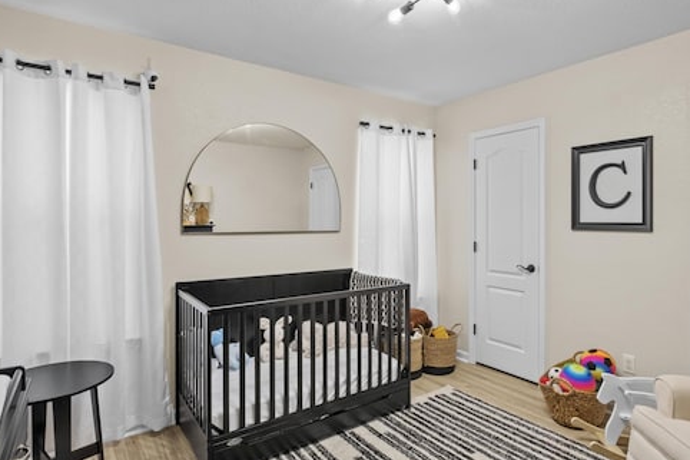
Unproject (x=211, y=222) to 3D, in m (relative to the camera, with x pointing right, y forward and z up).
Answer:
(-0.91, 3.03, 0.05)

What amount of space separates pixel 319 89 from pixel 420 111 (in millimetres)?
1132

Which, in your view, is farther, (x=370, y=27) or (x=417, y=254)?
(x=417, y=254)

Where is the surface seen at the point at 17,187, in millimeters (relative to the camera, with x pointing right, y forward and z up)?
(-1687, 2347, 224)

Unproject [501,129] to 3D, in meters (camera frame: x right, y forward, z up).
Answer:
(1.33, 3.60, 0.85)

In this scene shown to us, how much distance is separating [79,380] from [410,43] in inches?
103

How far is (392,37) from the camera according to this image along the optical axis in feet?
8.82

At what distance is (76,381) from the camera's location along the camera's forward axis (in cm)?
213

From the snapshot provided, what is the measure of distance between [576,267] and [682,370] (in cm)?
89

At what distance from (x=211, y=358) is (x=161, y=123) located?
1.54 metres

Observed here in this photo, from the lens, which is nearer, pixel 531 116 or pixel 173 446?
pixel 173 446

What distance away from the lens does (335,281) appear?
3.60 meters

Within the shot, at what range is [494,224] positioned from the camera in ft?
12.1

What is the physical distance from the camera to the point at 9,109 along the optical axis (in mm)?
2324

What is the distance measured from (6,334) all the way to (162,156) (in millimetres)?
1258

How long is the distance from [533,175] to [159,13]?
2.79 m

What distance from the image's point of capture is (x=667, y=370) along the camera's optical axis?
259cm

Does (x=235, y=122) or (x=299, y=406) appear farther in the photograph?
(x=235, y=122)

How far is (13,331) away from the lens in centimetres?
233

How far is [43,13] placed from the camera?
8.03ft

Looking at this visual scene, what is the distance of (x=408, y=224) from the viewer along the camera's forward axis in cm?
396

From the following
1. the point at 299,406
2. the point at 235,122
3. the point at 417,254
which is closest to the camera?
the point at 299,406

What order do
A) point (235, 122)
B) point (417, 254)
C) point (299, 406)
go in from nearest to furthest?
point (299, 406)
point (235, 122)
point (417, 254)
